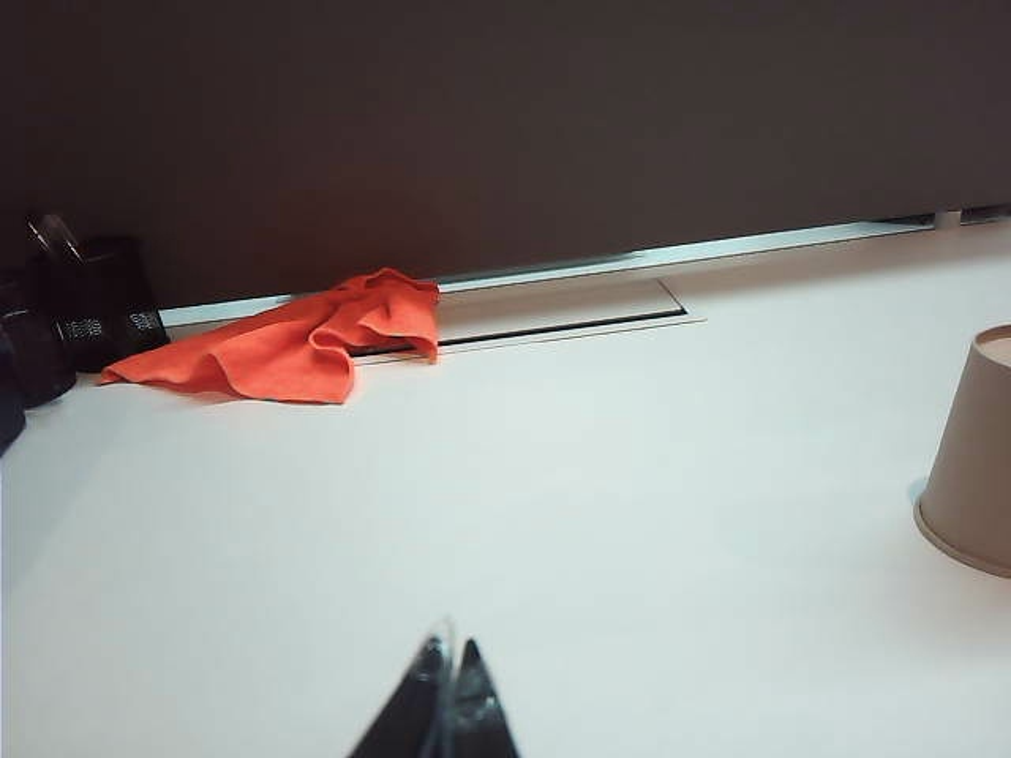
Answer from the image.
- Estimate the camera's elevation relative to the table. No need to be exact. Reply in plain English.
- The lens's height over the table is 237 mm.
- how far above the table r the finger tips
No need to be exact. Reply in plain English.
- The tool tip's height over the table is 161 mm.
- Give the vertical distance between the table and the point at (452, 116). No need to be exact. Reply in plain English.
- Relative to the table, the height of the point at (452, 116) is 166 mm.
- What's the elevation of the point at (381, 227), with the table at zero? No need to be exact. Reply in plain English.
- The point at (381, 227) is 77 mm above the table.
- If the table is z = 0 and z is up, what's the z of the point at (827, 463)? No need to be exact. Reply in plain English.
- Relative to the table, the height of the point at (827, 463) is 0 mm.
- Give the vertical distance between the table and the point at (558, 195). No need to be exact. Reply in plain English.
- Measured up from the table, the point at (558, 195) is at 86 mm.
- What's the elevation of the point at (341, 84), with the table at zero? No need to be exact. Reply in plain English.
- The point at (341, 84) is 201 mm above the table.
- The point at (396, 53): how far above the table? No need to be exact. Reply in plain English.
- Relative to the table, the height of the point at (396, 53) is 220 mm.
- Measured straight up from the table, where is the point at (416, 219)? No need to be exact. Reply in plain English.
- The point at (416, 219) is 80 mm above the table.
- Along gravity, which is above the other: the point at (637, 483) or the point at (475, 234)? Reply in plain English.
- The one that's higher is the point at (475, 234).
